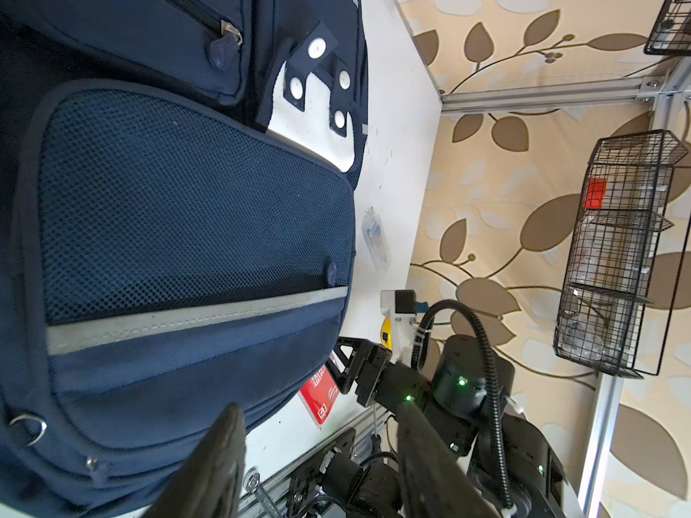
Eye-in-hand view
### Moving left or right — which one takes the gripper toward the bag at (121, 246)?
left

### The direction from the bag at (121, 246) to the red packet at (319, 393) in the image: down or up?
down

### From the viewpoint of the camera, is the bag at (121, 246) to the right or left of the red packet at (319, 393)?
left

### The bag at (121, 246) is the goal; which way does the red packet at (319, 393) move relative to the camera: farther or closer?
closer

